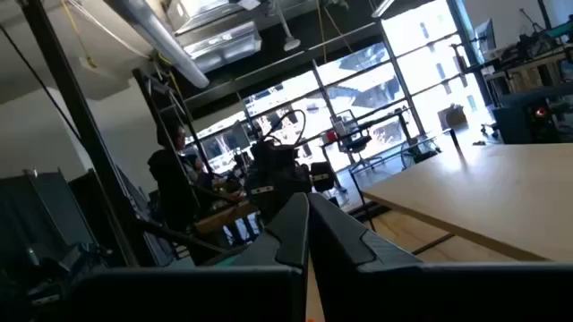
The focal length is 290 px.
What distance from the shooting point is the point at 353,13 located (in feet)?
14.070

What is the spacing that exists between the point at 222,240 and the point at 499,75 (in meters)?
3.521

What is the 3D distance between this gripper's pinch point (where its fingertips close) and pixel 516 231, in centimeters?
20.1

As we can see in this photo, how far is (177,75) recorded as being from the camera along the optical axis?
4092mm

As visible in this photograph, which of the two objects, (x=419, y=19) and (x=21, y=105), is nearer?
(x=21, y=105)

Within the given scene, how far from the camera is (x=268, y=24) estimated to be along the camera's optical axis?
4146 millimetres

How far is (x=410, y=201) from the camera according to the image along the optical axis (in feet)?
1.183

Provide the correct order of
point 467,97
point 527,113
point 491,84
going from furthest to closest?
point 467,97, point 491,84, point 527,113

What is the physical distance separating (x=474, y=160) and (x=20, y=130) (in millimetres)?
4707

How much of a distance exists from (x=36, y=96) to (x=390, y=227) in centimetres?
446.0

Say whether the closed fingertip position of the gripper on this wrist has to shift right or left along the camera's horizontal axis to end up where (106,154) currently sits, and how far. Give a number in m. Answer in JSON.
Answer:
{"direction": "left", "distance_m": 0.434}

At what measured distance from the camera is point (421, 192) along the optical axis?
14.66 inches

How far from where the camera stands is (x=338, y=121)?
444.8 cm

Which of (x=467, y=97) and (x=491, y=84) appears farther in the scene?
(x=467, y=97)

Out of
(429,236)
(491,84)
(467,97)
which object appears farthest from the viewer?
(467,97)

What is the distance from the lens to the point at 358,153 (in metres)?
4.479

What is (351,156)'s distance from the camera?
14.715 feet

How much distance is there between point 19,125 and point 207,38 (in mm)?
2536

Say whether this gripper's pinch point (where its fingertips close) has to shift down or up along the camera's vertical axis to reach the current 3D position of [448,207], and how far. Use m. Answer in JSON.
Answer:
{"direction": "down", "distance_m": 0.032}

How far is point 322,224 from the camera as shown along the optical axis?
81mm

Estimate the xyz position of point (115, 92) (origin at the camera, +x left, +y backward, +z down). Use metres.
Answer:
(2.303, -3.969, -0.916)

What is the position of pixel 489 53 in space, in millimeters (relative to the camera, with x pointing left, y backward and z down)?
(-2413, -3408, -1253)

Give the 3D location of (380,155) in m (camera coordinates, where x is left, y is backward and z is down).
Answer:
(-1.462, -4.472, -0.067)

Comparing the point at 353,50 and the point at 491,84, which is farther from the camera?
the point at 353,50

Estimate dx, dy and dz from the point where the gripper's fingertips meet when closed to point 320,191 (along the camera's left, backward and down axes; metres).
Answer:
(-0.067, -0.513, 0.050)

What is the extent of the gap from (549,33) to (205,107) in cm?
417.6

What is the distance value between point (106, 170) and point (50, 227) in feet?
10.314
